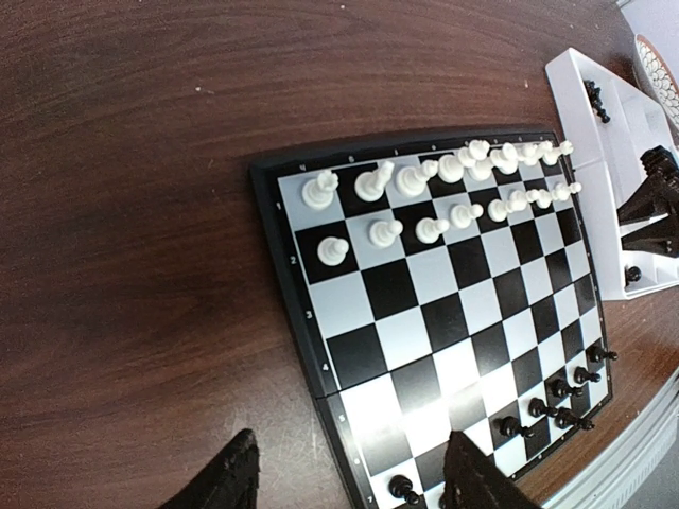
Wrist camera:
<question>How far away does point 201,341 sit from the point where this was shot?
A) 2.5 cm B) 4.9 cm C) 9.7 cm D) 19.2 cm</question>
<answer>D) 19.2 cm</answer>
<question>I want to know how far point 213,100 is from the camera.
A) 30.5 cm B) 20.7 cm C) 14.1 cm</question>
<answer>B) 20.7 cm</answer>
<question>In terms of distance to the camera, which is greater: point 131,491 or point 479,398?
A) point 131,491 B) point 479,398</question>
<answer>B) point 479,398</answer>
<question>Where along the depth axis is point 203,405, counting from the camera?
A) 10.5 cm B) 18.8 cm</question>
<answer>B) 18.8 cm</answer>
